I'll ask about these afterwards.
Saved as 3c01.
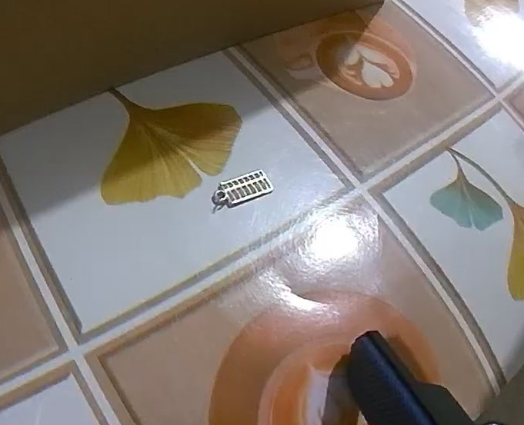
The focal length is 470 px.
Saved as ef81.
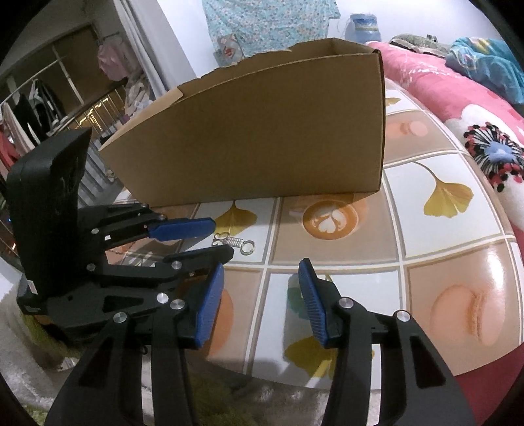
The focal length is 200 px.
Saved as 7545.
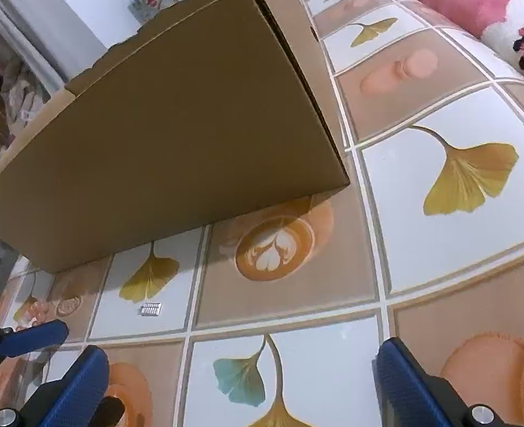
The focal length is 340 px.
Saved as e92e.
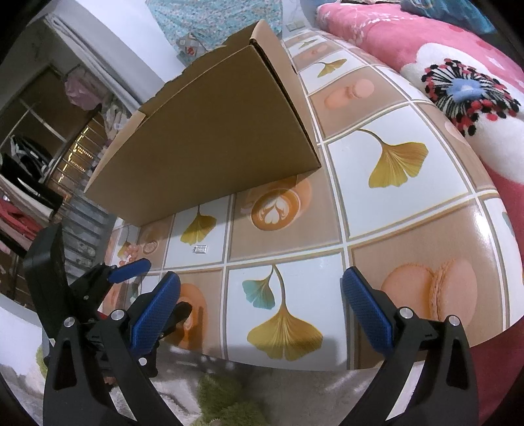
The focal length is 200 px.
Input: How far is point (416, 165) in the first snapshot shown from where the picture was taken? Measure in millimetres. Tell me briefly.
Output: Estimated at 159 mm.
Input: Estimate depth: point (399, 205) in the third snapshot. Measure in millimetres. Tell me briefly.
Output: Point (399, 205) in the third snapshot sits about 144 mm away.
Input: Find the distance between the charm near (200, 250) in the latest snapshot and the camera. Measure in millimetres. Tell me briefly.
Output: About 189 mm from the camera.
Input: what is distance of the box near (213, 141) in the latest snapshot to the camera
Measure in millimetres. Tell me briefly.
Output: Close to 135 mm.
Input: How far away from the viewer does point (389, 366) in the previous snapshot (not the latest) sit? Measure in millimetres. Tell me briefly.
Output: The camera is 94 mm from point (389, 366) in the previous snapshot (not the latest).
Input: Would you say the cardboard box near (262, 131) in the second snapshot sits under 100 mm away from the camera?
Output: no
